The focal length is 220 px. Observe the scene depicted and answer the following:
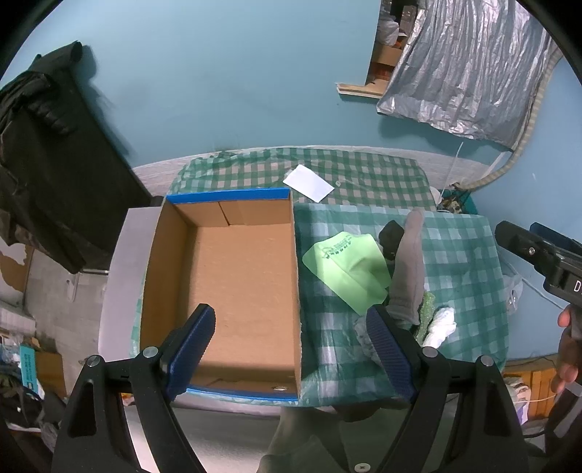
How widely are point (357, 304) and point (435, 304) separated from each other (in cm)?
17.5

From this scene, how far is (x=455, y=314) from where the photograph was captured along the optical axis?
1.165ft

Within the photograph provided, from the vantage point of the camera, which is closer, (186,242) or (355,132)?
(186,242)

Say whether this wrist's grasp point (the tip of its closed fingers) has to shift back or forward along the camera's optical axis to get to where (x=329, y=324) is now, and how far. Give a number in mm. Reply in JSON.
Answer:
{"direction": "forward", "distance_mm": 229}

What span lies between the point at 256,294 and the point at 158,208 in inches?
12.54

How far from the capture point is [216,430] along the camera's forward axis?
0.635 metres

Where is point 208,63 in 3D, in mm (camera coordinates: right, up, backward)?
(-268, 602, -522)

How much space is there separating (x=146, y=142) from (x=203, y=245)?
765 millimetres

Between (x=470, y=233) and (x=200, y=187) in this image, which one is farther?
(x=200, y=187)

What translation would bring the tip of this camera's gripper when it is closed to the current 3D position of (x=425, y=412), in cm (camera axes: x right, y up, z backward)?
(4.1, -1.5, 8.8)

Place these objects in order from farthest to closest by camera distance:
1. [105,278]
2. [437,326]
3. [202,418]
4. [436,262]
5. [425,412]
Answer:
1. [105,278]
2. [202,418]
3. [436,262]
4. [437,326]
5. [425,412]

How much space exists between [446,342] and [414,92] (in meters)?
0.819

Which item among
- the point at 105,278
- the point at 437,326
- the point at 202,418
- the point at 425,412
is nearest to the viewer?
the point at 425,412

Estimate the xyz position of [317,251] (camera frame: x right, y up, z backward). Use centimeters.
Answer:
(5.3, -1.3, -41.5)

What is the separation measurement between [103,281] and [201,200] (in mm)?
1334

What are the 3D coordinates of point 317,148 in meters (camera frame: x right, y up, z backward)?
(0.125, 0.432, -0.928)

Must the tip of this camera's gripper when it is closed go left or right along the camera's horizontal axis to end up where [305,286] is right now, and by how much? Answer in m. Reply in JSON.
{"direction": "right", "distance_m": 0.029}

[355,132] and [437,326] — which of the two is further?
[355,132]

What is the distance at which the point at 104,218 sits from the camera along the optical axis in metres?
0.721

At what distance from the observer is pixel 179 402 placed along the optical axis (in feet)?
2.729

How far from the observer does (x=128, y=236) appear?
43.0 centimetres

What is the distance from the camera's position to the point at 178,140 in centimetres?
81.7

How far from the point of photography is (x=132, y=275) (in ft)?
1.285

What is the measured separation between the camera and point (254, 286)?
38.8cm

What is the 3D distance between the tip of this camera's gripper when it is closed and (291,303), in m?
0.253

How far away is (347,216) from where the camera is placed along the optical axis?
1.472 ft

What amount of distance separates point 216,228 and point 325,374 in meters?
0.344
